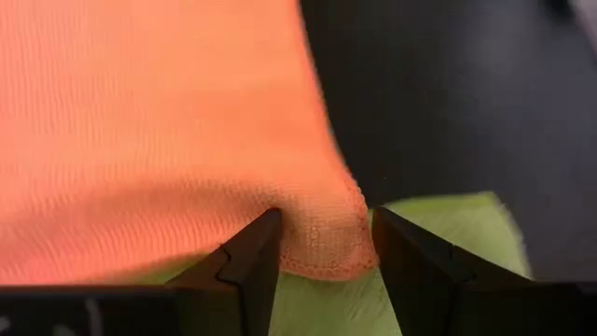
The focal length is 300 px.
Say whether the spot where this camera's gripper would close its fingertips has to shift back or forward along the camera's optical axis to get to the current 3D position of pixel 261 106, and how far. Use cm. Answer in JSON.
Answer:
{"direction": "forward", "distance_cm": 2.9}

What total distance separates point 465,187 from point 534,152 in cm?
4.9

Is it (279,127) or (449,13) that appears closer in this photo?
(279,127)

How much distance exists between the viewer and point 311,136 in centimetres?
13.4

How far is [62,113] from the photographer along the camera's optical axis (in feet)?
0.43

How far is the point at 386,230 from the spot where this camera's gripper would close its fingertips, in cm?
2.4

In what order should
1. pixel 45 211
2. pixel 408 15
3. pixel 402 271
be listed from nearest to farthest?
1. pixel 402 271
2. pixel 45 211
3. pixel 408 15

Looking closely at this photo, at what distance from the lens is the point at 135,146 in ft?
0.42

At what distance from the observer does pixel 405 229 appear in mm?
85

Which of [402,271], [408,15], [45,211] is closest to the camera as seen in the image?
[402,271]

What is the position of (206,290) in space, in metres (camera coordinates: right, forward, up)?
(-0.013, 0.043, -0.017)

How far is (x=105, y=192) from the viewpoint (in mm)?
120

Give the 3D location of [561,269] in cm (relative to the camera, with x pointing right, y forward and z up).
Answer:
(12.9, 14.8, -4.9)

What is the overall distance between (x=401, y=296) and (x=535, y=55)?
179mm

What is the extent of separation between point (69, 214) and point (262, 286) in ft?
0.30

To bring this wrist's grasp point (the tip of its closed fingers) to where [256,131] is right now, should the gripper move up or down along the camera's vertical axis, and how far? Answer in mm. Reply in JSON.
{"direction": "up", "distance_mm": 37}

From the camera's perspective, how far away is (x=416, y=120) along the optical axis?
6.19 inches

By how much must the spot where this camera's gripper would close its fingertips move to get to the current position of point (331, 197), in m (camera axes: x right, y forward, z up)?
(0.002, 0.010, 0.009)

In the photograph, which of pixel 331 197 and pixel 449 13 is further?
pixel 449 13

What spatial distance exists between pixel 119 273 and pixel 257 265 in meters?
0.08

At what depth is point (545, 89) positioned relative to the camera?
0.17 meters

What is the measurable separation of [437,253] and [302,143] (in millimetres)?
76

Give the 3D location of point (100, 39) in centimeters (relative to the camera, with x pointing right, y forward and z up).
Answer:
(-9.6, 14.3, 6.3)

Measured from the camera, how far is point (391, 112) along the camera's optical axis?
155mm

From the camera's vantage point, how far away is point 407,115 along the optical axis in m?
0.16

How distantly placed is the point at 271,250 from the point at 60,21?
15.2 cm

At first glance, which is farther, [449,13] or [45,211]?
[449,13]
